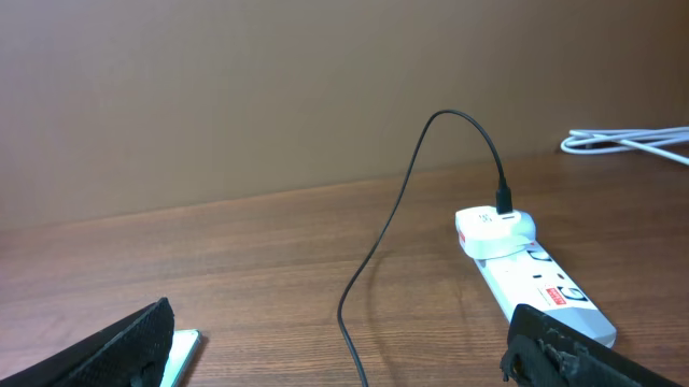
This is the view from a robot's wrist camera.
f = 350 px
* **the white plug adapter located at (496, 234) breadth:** 69mm.
